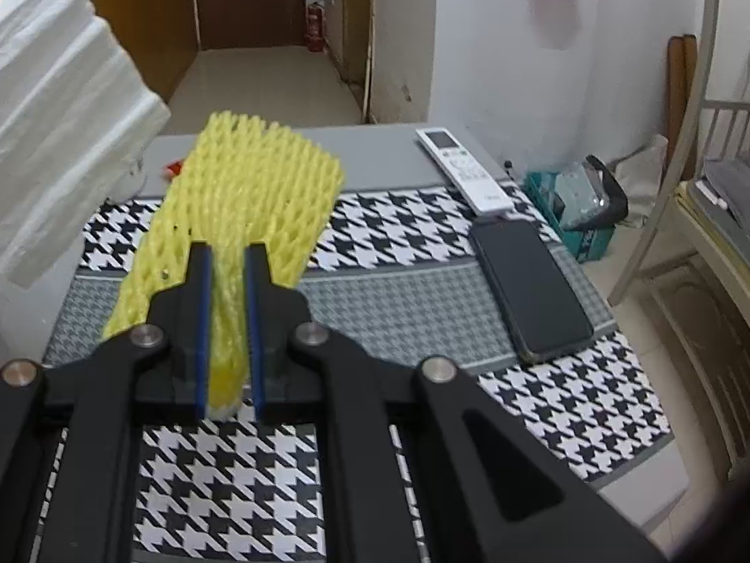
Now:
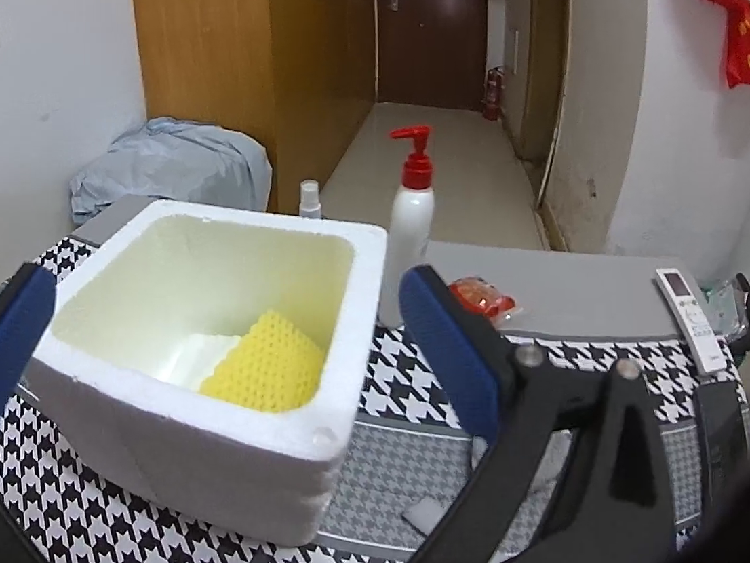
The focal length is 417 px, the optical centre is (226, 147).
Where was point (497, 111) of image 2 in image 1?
[321, 42]
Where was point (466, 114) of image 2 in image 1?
[291, 49]
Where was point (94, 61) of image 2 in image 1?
out of view
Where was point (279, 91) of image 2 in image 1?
hidden
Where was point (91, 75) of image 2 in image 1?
out of view
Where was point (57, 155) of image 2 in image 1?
out of view
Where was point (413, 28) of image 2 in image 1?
out of view
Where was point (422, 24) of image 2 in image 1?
out of view
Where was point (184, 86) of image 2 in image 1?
out of view
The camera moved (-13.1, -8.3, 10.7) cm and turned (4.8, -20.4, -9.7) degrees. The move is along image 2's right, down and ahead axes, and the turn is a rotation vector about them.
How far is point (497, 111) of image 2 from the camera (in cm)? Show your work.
In image 1: (321, 42)
Lens distortion: too large to triangulate
Depth by eye ≈ 297.9 cm
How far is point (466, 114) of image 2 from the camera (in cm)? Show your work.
In image 1: (291, 49)
Lens distortion: too large to triangulate
Depth by eye ≈ 322.2 cm
